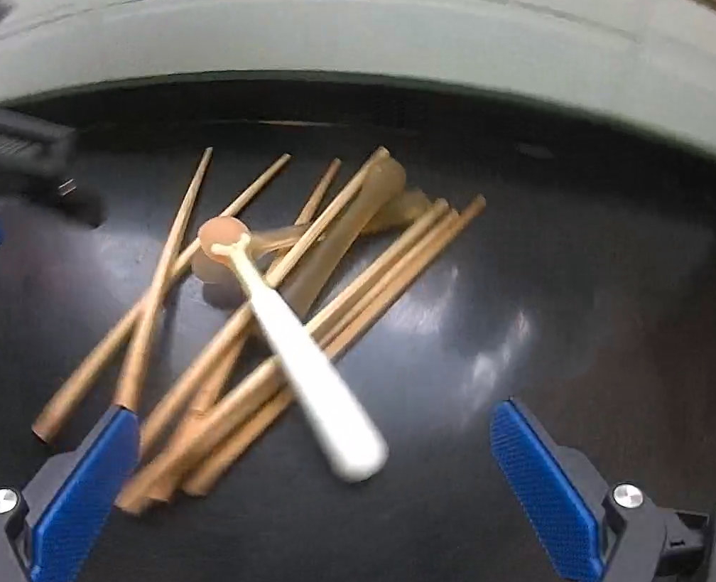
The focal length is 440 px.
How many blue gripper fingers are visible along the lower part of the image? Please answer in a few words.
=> Two blue fingers
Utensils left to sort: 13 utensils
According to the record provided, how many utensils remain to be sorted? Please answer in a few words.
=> 13 utensils
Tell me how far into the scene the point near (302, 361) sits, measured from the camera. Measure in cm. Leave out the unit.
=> 18.9
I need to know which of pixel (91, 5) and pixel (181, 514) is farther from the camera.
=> pixel (91, 5)
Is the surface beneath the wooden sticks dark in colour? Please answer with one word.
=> Yes
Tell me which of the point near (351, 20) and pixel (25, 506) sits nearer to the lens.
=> pixel (25, 506)
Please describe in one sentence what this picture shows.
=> A gripper with blue-padded fingers is positioned over a dark, glossy surface on which lie several wooden sticks resembling chopsticks, some translucent brownish utensils, and an object with a white handle.
